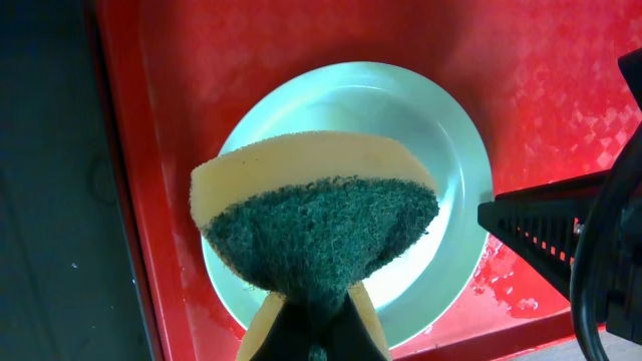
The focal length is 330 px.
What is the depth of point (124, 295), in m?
0.187
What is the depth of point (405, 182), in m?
0.068
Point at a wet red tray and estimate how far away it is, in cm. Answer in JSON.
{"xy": [518, 55], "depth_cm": 22.6}
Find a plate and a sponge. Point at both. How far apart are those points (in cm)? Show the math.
Plate: at (362, 96), depth ≈ 19.9 cm
Sponge: at (313, 202), depth ≈ 6.3 cm
Difference across the image ≈ 6.1 cm
Depth difference = 19.9 − 6.3 = 13.6 cm
Total distance = √(difference across the image² + depth difference²) = √(6.1² + 13.6²) = 14.9 cm
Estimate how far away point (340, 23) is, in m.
0.192
